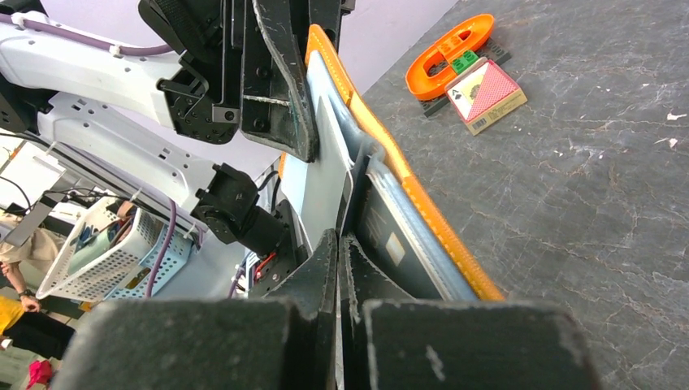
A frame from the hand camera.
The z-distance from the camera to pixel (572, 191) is 278mm.
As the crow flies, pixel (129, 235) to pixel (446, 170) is 656mm.
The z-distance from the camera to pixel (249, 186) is 501mm.
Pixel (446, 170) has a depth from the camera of 397mm.
